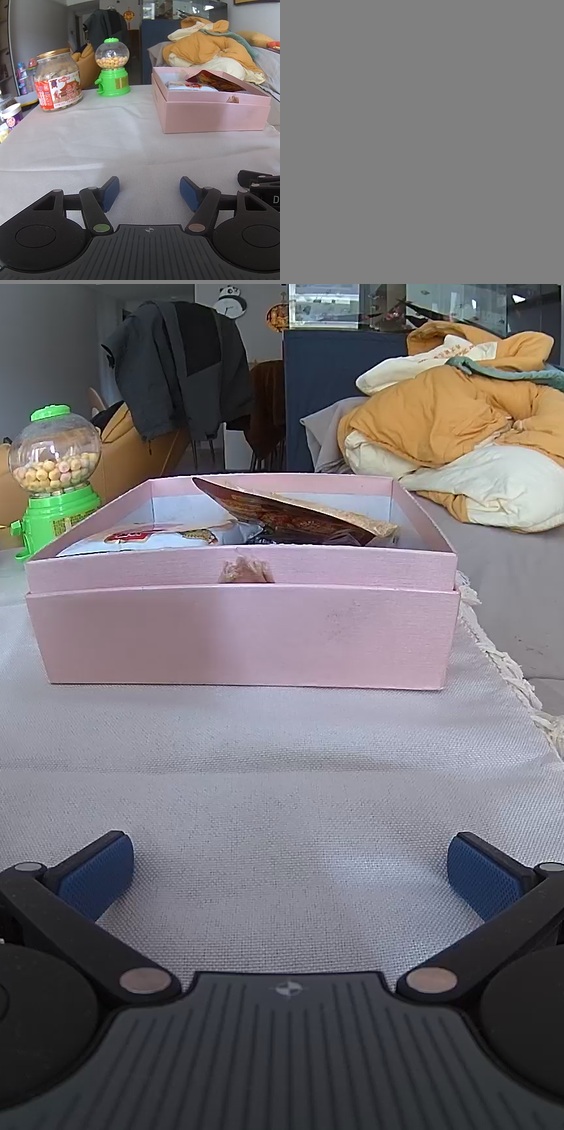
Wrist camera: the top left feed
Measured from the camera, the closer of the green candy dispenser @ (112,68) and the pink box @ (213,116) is the pink box.
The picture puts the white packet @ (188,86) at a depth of 0.23 m.
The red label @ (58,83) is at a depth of 0.31 m.
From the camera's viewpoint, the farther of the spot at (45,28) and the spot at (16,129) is the spot at (45,28).
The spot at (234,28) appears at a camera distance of 1.19 m.
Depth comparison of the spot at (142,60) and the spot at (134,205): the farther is the spot at (142,60).
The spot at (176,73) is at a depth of 0.37 m.
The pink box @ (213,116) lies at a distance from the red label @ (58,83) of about 0.31 m.
